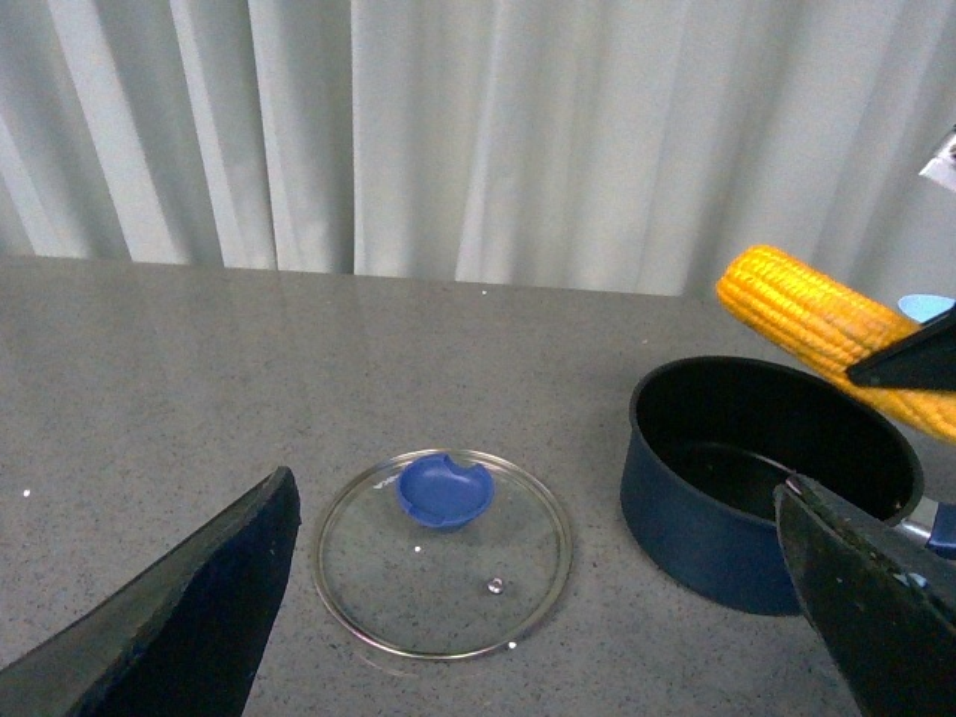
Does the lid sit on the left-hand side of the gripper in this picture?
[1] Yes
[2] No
[1] Yes
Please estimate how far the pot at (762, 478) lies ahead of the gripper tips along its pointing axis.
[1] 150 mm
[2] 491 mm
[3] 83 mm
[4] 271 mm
[4] 271 mm
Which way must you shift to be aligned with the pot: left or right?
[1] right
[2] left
[1] right
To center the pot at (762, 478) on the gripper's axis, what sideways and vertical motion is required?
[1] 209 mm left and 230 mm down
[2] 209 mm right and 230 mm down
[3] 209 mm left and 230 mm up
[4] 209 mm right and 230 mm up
[2] 209 mm right and 230 mm down
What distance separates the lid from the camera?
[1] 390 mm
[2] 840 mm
[1] 390 mm
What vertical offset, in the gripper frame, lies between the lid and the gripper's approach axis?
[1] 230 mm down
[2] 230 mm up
[1] 230 mm down
